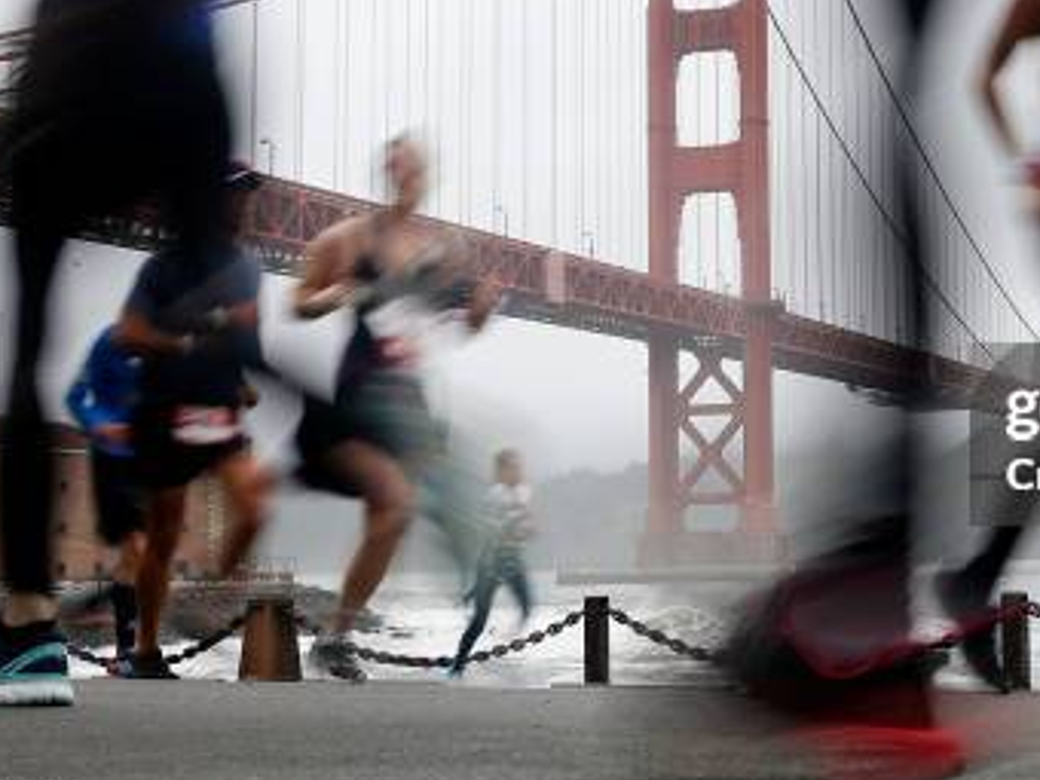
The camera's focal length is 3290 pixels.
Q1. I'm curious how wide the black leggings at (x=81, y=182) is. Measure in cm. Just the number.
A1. 30.2

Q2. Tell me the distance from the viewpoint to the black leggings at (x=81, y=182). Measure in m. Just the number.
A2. 4.981

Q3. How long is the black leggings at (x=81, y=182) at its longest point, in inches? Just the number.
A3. 32.5

